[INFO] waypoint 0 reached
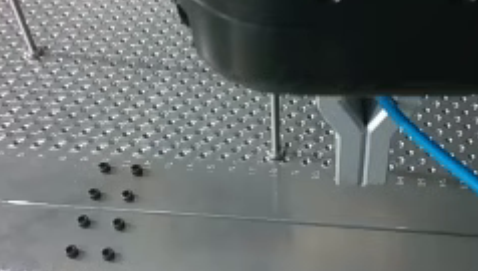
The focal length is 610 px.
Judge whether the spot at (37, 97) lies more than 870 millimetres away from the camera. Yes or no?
no
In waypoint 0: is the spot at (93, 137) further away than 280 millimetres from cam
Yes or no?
yes
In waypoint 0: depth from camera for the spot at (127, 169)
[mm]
From where the picture was taken, the spot at (127, 169) is about 591 millimetres away.
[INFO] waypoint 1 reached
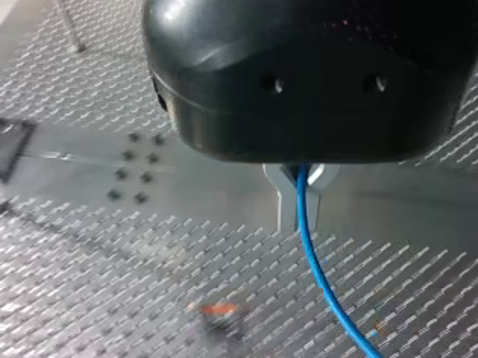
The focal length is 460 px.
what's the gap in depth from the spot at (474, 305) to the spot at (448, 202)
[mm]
Relative to the spot at (474, 305), the spot at (448, 202) is further back by 76 millimetres.
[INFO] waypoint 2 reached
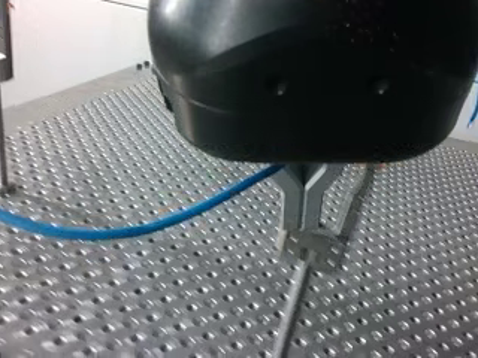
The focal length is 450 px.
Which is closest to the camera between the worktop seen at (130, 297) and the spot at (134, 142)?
Out of the worktop seen at (130, 297) and the spot at (134, 142), closest to the camera is the worktop seen at (130, 297).
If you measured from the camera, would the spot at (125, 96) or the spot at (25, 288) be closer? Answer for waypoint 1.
Weighing the spot at (125, 96) against the spot at (25, 288) for camera distance, the nearer is the spot at (25, 288).
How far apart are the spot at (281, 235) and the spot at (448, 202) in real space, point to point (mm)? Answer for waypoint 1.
As the crow flies, the spot at (281, 235) to the spot at (448, 202) is 203 millimetres.
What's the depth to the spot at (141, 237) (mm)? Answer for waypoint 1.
The distance from the camera to the spot at (141, 237) is 507 millimetres.
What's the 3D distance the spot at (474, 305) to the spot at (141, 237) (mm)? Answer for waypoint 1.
Taking depth into account, the spot at (474, 305) and the spot at (141, 237) are 352 millimetres apart.
